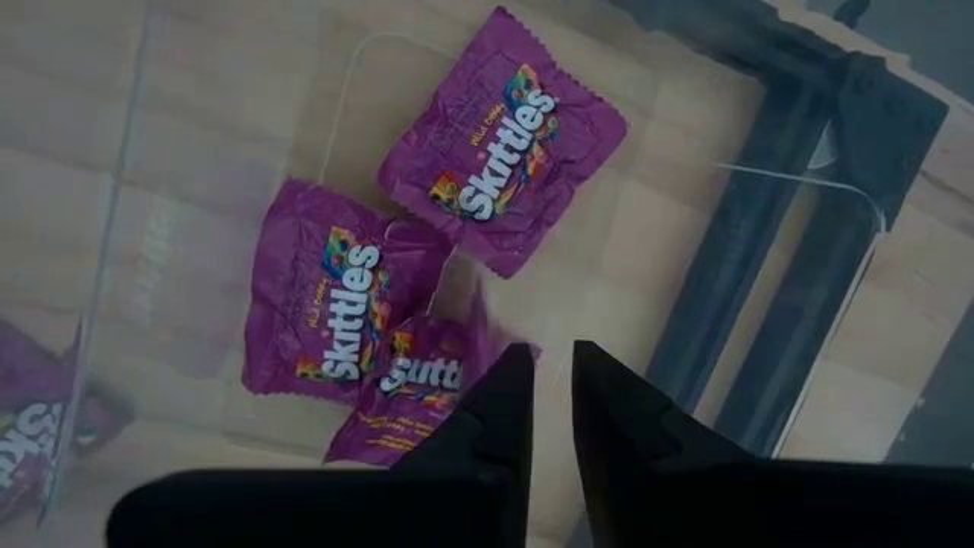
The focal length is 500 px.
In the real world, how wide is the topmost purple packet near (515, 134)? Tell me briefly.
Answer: Just about 0.069 m.
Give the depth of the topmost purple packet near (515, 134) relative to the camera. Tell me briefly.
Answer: 0.191 m.
